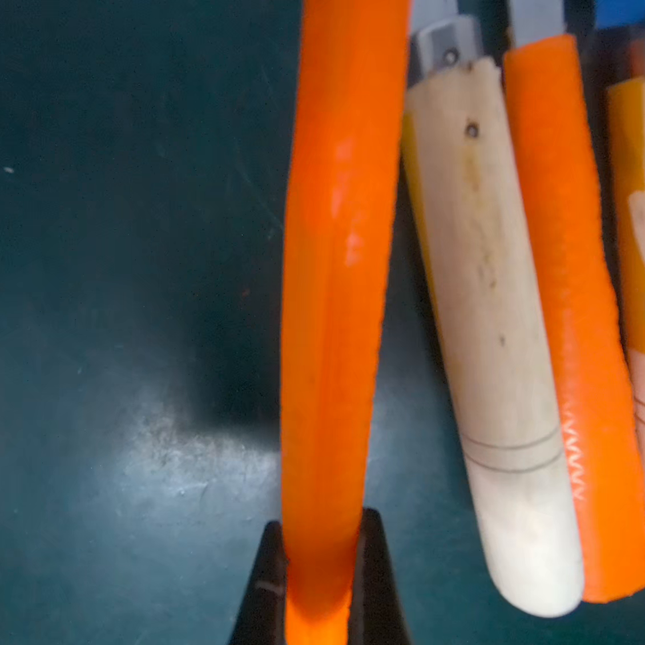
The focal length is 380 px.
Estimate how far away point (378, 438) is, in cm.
11.9
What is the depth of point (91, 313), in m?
0.101
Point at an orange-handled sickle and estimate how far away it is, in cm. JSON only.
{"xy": [545, 105], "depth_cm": 8.1}
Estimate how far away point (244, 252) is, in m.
0.100
